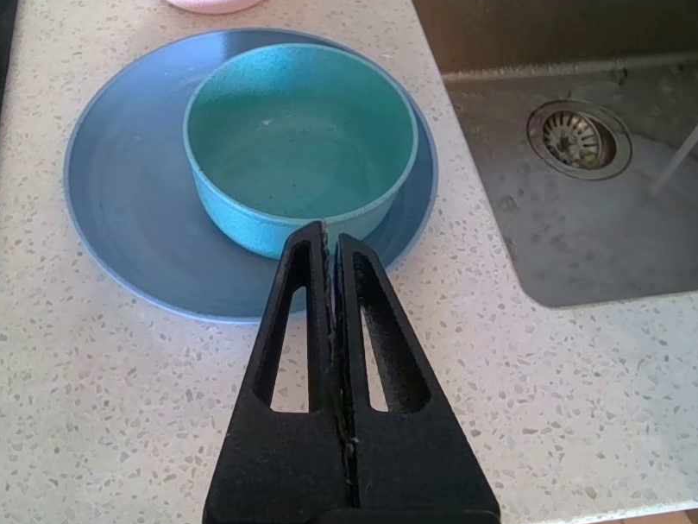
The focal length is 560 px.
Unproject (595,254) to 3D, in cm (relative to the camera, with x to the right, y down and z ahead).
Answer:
(24.8, -0.8, 61.0)

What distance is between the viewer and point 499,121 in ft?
2.185

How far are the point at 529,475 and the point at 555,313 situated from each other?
0.083 metres

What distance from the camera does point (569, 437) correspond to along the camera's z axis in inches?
10.52

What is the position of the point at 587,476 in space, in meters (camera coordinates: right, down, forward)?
(0.103, 0.094, 0.260)

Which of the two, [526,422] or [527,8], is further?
[527,8]

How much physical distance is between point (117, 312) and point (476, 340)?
0.577 ft

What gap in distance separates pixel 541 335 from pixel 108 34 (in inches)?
12.81

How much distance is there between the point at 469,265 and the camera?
1.002 ft

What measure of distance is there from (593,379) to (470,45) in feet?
1.654

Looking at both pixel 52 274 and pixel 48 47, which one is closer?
pixel 52 274

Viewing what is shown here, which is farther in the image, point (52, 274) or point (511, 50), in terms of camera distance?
point (511, 50)

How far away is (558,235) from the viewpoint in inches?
24.11

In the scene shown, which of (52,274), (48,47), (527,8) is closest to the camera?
(52,274)

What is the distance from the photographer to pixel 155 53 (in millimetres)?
325

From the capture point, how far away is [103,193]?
0.283m

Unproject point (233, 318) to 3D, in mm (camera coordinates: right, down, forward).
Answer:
(-52, 26, 248)

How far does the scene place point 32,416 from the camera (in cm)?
23.1

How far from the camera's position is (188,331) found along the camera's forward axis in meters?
0.264

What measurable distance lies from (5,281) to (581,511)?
0.287 meters

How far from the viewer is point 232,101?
303mm

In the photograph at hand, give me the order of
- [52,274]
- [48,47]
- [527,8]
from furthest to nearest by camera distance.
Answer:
[527,8], [48,47], [52,274]

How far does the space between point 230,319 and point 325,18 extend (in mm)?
250
